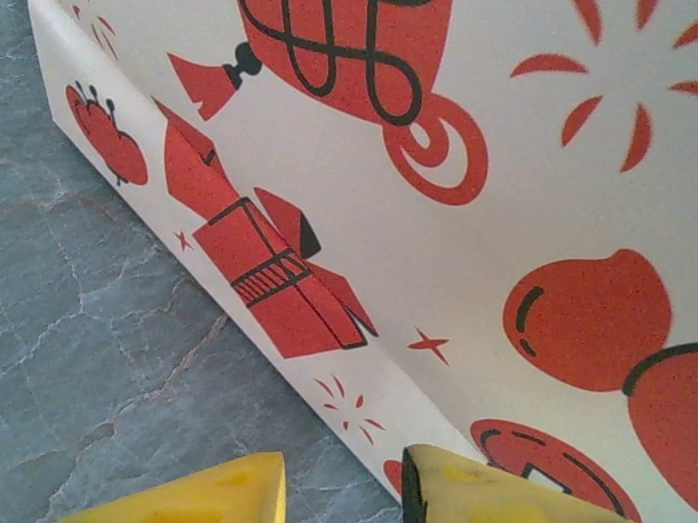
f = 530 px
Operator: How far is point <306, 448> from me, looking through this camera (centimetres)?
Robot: 16.7
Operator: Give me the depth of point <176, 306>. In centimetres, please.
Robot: 17.2
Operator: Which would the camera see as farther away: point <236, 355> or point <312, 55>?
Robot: point <236, 355>
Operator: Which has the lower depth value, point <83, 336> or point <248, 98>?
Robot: point <248, 98>
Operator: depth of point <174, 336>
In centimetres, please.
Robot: 16.8
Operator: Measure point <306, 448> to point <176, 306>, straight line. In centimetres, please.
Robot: 6.3
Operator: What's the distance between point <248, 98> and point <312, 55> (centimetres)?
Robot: 2.1
